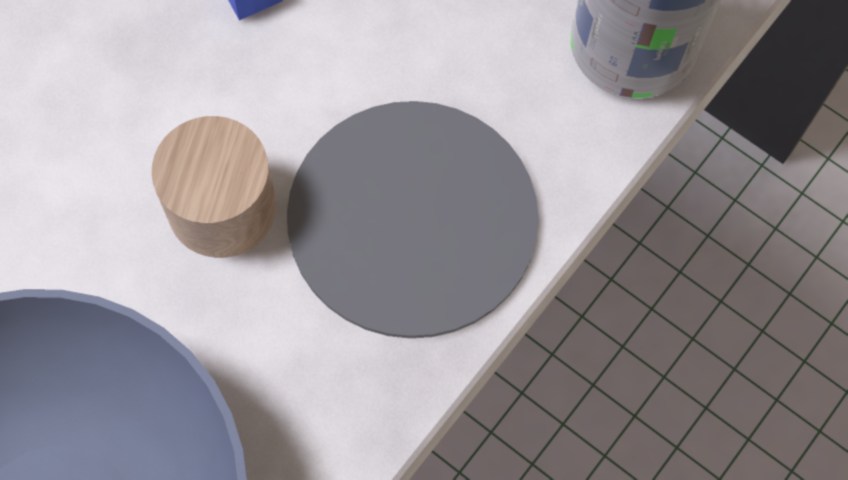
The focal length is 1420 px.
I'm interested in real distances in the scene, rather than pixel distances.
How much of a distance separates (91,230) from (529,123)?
0.18 m

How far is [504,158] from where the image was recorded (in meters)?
0.57

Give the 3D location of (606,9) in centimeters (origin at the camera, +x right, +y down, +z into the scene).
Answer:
(6.8, -8.6, 53.1)

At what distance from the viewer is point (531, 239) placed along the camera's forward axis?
1.836 ft

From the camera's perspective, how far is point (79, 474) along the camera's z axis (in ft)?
1.72

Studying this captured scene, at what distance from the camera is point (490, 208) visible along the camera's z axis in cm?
56.4

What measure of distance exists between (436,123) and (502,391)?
87.3 centimetres

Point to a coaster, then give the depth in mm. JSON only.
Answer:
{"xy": [412, 219], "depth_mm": 562}

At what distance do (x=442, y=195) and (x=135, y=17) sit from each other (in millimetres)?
152

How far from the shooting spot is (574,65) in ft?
1.94

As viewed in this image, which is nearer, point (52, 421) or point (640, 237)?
point (52, 421)

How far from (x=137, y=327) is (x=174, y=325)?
5.2 centimetres

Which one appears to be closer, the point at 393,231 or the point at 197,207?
the point at 197,207

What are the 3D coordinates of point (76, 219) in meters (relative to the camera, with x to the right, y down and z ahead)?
(-0.138, -0.008, 0.564)

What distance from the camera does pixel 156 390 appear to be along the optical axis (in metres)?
0.52

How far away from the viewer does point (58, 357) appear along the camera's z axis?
52.0cm

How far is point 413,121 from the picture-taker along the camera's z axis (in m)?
0.58

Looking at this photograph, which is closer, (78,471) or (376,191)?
(78,471)
